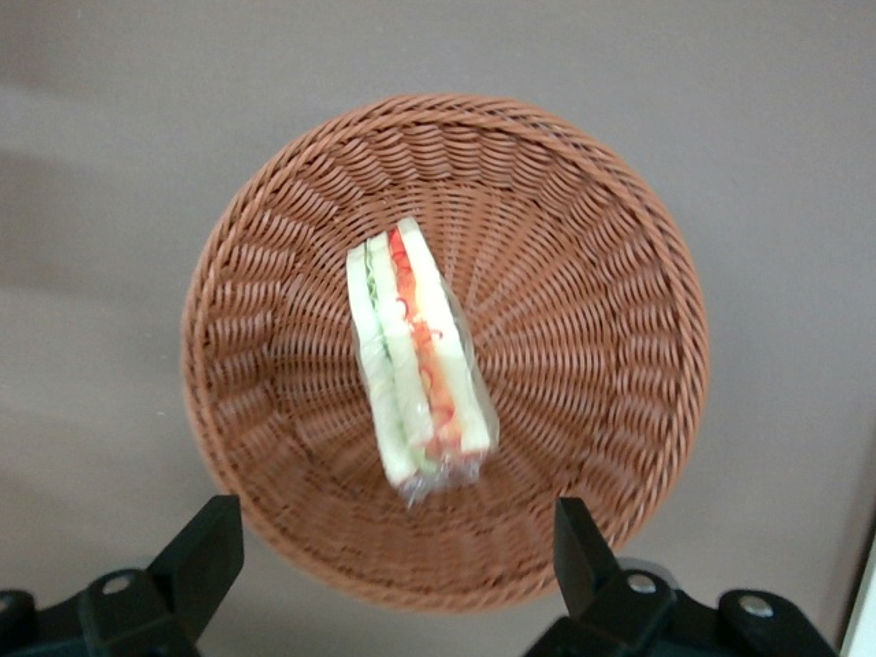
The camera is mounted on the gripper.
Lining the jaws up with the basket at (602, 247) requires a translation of eleven centimetres to the right and eight centimetres up.
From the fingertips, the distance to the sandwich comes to nine centimetres.
